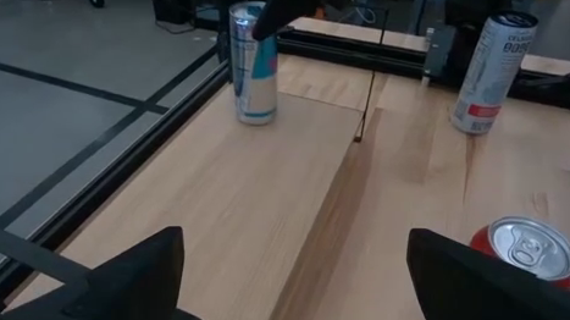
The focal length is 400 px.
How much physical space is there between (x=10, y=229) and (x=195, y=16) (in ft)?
7.754

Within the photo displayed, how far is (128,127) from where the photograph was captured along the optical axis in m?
2.098

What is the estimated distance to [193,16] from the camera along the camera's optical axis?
10.966 ft

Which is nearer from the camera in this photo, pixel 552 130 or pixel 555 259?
pixel 555 259

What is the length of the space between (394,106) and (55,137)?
1.963 meters

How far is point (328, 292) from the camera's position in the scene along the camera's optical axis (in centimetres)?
37.4

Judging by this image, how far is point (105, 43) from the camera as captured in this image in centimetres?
295.5

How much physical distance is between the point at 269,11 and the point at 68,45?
3063 millimetres

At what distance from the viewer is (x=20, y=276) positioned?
0.365 m

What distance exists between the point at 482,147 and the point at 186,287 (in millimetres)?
446

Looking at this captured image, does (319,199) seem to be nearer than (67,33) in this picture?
Yes

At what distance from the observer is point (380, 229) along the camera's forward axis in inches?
17.23

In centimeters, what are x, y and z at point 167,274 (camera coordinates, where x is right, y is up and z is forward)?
(-2.7, -2.6, 8.7)

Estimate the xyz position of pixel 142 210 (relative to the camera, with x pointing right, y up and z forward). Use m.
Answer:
(-0.142, -0.050, 0.385)

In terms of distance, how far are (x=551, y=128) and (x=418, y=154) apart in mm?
225

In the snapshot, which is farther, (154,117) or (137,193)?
(154,117)

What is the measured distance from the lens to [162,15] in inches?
132.77

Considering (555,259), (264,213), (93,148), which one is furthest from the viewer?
(93,148)

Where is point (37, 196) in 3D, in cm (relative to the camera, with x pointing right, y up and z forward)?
(-109.1, -15.8, 168.0)

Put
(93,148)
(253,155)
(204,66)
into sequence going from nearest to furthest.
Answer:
(253,155) → (93,148) → (204,66)

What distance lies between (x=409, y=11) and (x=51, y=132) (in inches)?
115.75

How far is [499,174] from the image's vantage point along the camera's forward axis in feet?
1.691

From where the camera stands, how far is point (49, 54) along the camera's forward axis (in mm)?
2804
